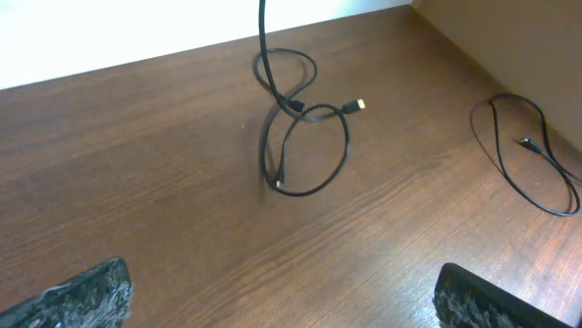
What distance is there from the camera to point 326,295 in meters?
0.407

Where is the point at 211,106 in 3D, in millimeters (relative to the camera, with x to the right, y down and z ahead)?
(-131, -94, 524)

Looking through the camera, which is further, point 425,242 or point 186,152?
point 425,242

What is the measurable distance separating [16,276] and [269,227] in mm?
281

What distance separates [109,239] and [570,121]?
0.981 meters

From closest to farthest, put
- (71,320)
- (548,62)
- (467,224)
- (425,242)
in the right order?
1. (71,320)
2. (425,242)
3. (467,224)
4. (548,62)

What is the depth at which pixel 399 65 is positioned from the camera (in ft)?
2.454

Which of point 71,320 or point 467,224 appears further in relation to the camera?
point 467,224

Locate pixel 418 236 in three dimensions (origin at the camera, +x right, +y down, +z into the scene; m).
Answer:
(0.199, 0.113, 0.496)

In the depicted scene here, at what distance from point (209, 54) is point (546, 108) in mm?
811

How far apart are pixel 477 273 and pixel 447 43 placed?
0.650 metres

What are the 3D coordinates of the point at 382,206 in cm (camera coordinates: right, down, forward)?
(14.5, 6.8, 50.7)

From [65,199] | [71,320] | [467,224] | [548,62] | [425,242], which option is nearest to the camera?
[71,320]

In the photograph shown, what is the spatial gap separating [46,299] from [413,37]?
933mm

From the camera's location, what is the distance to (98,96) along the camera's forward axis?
18.63 inches

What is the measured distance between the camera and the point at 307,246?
0.437 meters

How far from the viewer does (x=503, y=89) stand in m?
0.823

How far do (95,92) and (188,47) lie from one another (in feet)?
0.597

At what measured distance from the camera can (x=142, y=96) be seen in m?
0.495

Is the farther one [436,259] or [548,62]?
[548,62]

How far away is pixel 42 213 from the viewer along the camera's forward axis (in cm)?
36.6

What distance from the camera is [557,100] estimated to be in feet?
2.504

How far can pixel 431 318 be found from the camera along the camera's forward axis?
1.405ft
